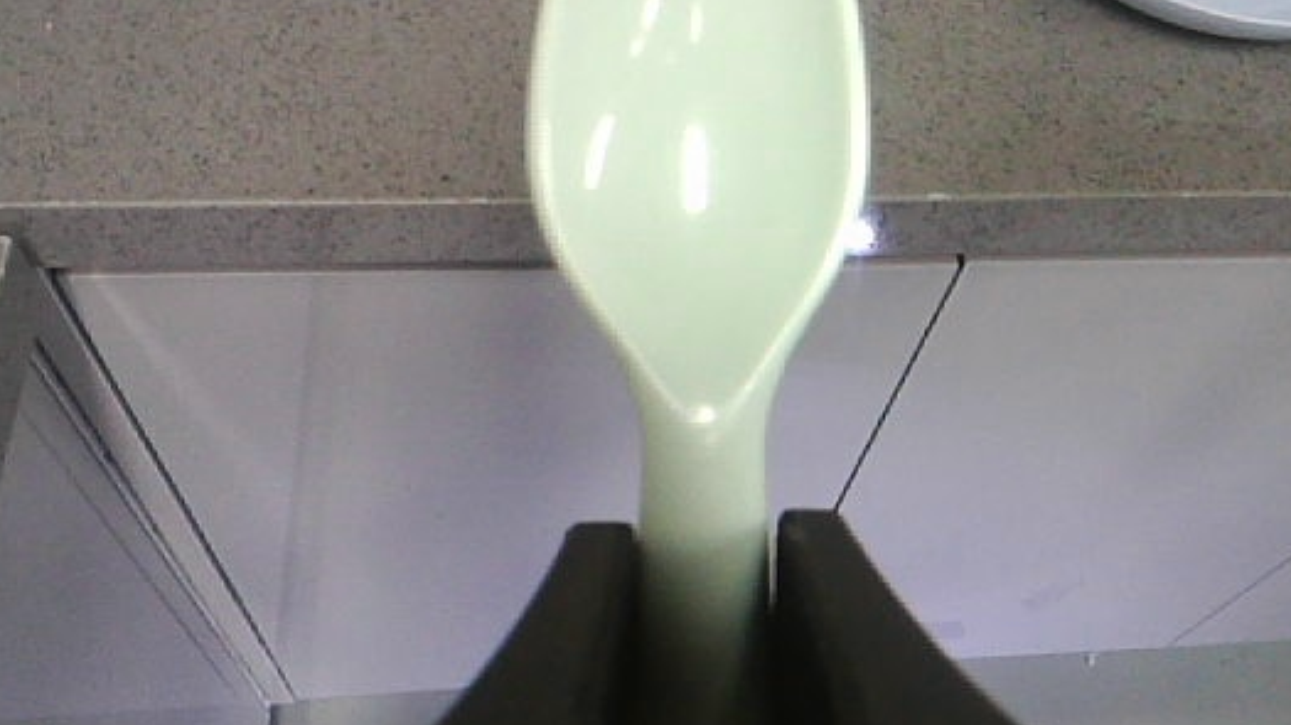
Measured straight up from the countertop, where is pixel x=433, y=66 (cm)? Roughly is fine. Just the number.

0

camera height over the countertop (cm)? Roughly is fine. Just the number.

39

